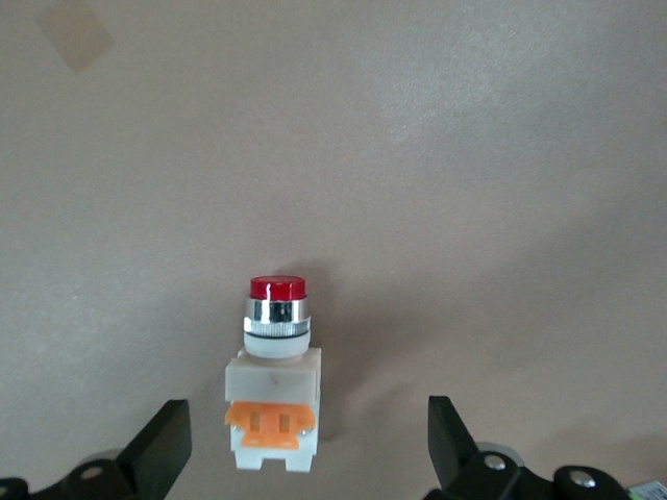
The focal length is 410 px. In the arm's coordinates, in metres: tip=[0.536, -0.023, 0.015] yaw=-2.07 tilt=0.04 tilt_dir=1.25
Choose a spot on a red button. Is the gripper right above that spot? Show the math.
Red button: at (275, 365)
Going straight down, the gripper lands at: (311, 407)
Offset right in the picture ≈ -0.014 m
Offset up in the picture ≈ 0.017 m
Picture right, in the arm's axes = (cos(yaw), sin(yaw)) = (cos(-2.07), sin(-2.07)) = (-0.479, -0.878)
Picture up, in the arm's axes = (-sin(yaw), cos(yaw)) = (0.878, -0.479)
Move = offset right × picture right + offset up × picture up = -0.014 × (-0.479, -0.878) + 0.017 × (0.878, -0.479) = (0.022, 0.004) m
Target = tip + move = (0.536, -0.023) + (0.022, 0.004) = (0.558, -0.019) m
Length of the move = √(0.022² + 0.004²) = 0.022 m
Lined up (within 0.02 m)? 0.022 ≥ 0.02, so no
